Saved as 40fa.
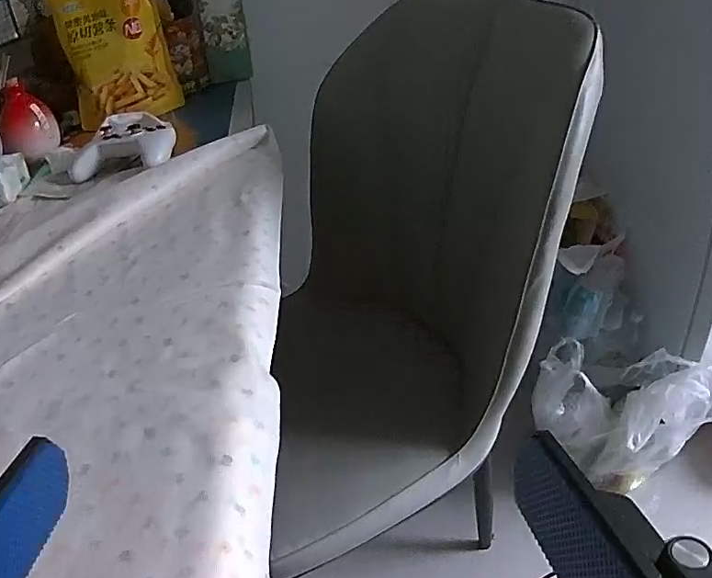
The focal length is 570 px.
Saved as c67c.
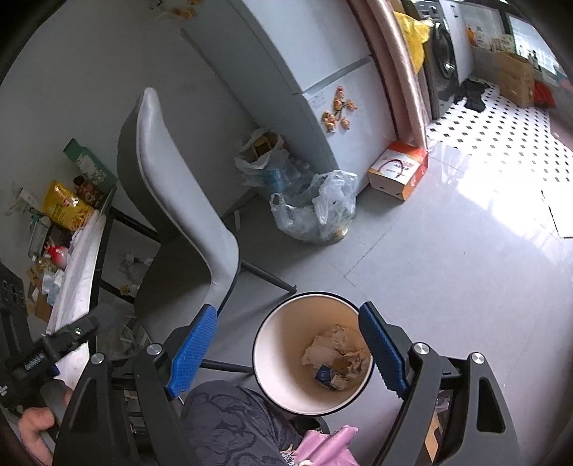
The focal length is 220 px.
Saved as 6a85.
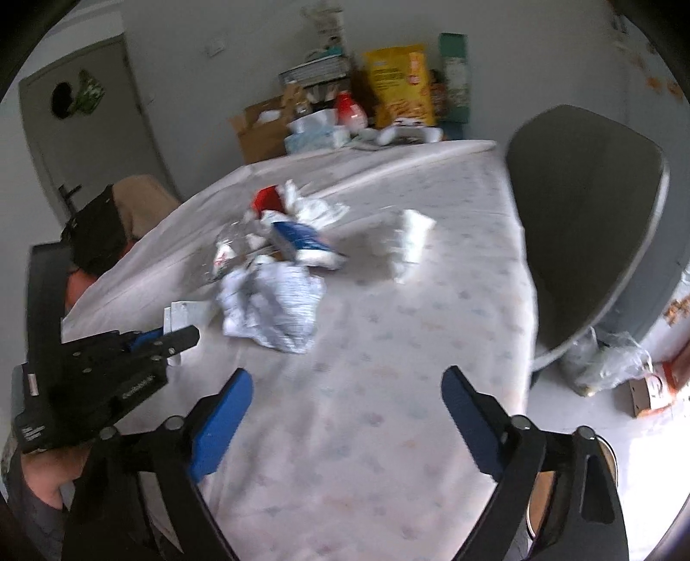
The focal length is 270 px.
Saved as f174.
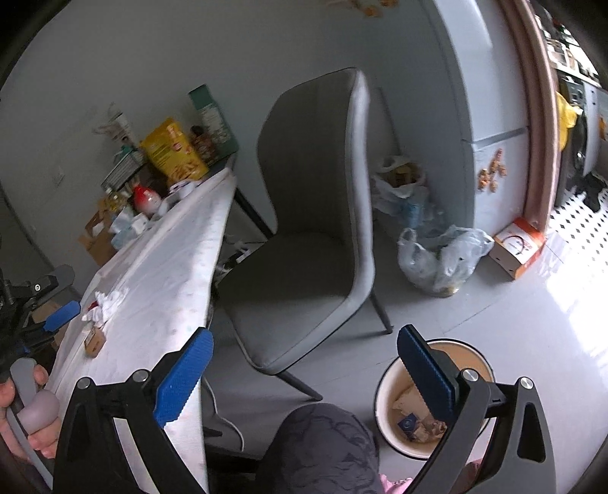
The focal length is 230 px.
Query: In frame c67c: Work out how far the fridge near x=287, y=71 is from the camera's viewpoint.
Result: 0.523 m
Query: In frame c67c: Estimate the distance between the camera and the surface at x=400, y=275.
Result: 0.723 m
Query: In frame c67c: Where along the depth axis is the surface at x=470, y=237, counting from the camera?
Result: 0.636 m
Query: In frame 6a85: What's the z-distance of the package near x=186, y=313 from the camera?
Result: 0.211 m
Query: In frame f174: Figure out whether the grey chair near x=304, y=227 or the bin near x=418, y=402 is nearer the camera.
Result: the bin
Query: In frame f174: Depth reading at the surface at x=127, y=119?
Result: 0.717 m
